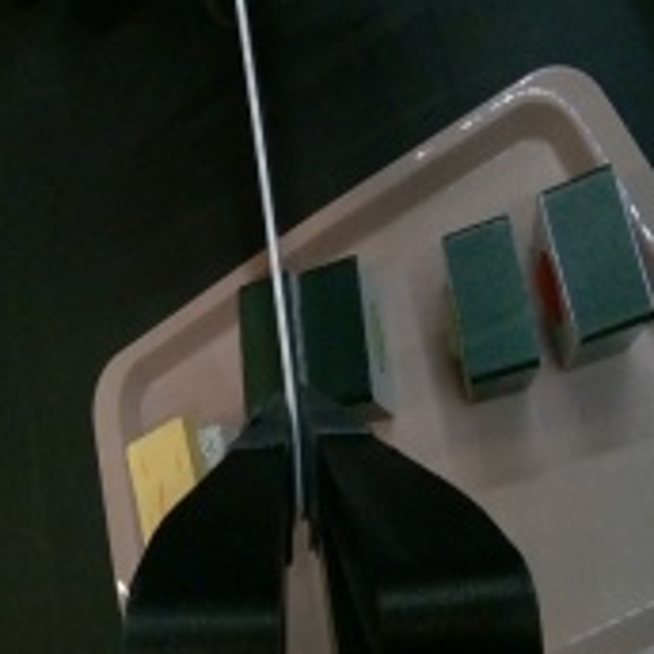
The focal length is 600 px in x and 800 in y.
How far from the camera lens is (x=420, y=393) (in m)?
0.224

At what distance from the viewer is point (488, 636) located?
2.88 inches

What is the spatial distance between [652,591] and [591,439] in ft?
0.128

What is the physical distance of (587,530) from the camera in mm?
204

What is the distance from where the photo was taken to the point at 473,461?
21.6cm

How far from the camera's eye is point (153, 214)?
0.268 meters

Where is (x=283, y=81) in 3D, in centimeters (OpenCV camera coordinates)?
(-2.0, -8.1, 26.4)

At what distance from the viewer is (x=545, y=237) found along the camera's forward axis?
192 mm

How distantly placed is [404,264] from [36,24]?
0.226 metres

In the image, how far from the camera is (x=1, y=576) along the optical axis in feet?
0.841

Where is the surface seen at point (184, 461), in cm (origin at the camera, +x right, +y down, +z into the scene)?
(-5.0, 3.6, 20.6)

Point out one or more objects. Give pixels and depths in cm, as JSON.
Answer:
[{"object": "roll", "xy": [344, 336], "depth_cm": 19.5}]

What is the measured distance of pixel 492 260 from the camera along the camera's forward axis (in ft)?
0.630

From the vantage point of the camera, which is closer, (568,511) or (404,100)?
(568,511)

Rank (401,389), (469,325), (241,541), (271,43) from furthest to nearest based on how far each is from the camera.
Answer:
1. (271,43)
2. (401,389)
3. (469,325)
4. (241,541)

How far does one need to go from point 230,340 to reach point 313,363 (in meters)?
0.061

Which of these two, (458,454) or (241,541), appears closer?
(241,541)

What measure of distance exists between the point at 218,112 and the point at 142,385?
0.099 meters
